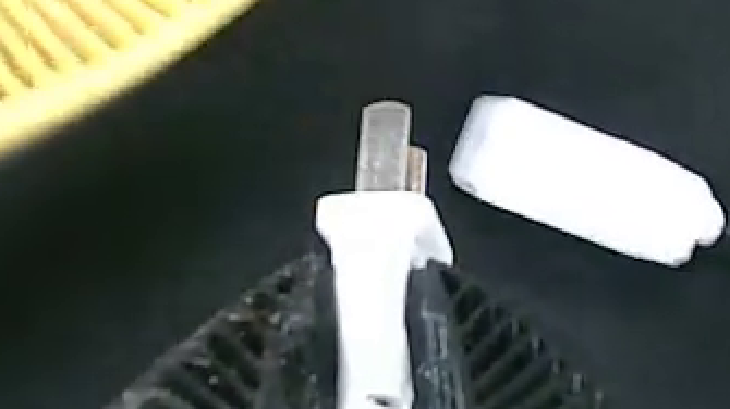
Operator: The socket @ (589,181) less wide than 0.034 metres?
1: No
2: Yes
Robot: 2
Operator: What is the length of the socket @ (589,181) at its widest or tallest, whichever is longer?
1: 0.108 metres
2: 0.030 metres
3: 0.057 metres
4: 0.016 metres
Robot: 3
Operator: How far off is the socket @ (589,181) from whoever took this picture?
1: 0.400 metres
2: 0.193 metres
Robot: 2
